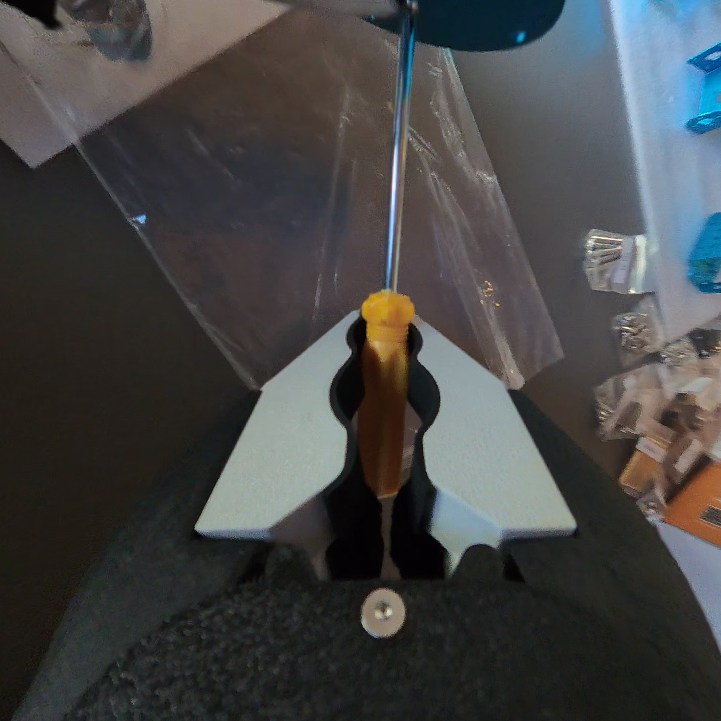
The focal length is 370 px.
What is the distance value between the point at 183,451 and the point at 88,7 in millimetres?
173

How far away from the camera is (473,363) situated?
0.103 metres

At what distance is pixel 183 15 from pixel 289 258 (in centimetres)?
10.0

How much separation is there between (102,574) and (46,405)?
0.405 feet

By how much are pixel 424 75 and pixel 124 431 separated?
0.717 feet

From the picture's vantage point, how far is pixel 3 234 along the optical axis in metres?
0.145

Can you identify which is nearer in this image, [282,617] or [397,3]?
[282,617]

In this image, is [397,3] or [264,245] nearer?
[397,3]

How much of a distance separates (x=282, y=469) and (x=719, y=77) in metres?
0.377

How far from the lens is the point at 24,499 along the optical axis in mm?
156

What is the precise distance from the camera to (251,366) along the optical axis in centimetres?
17.6

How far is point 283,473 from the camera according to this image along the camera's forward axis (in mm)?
75

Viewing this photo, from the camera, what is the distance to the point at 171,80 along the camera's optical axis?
0.155 meters

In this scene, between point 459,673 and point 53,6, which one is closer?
point 459,673

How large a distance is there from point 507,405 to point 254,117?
0.530 feet

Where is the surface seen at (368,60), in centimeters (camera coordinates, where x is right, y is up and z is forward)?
(0.5, 14.3, 17.7)

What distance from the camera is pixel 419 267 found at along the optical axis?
7.74 inches

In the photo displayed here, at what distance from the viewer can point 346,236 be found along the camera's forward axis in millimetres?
183

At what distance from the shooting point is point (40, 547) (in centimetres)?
15.9

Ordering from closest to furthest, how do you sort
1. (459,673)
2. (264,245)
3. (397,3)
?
(459,673) < (397,3) < (264,245)

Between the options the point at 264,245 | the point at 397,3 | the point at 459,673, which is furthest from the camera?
the point at 264,245

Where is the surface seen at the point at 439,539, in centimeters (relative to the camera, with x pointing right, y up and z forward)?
(1.6, -3.5, 7.3)

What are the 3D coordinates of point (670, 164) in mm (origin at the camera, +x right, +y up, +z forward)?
(219, 138, 243)
